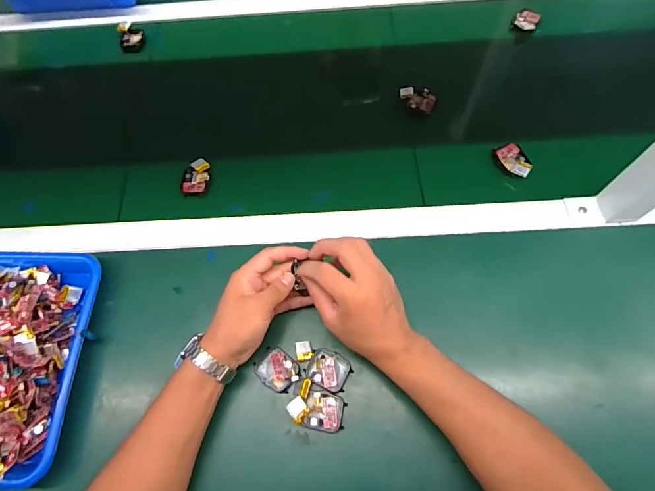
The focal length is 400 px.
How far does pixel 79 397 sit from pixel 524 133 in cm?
89.5

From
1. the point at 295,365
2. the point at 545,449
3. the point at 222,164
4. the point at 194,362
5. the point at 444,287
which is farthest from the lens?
the point at 222,164

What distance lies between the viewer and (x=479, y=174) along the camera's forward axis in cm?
55.0

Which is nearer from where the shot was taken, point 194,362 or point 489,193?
point 194,362

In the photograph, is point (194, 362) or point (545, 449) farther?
point (194, 362)

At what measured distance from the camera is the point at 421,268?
501 mm

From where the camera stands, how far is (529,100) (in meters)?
0.81

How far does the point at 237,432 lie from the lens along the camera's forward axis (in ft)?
1.38

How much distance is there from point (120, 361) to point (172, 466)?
0.465 ft

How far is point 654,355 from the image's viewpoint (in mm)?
434

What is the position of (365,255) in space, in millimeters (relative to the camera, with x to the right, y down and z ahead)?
(37, 10, 388)

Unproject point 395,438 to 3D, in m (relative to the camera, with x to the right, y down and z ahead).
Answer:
(0.071, 0.200, 0.420)

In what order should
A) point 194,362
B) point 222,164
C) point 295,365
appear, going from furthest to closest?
1. point 222,164
2. point 295,365
3. point 194,362

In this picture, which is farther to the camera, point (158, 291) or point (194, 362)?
point (158, 291)

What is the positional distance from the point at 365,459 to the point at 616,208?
407mm

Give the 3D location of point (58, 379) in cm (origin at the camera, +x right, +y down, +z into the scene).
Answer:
(-29.3, 14.6, 43.5)

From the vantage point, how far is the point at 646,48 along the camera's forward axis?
595 millimetres

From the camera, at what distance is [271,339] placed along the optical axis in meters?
0.46

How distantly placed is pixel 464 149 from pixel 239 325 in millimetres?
385

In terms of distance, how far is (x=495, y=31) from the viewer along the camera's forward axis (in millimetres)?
767

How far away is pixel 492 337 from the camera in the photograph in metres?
0.46

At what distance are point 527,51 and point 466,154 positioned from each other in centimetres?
36.3

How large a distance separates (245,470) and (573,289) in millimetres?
414
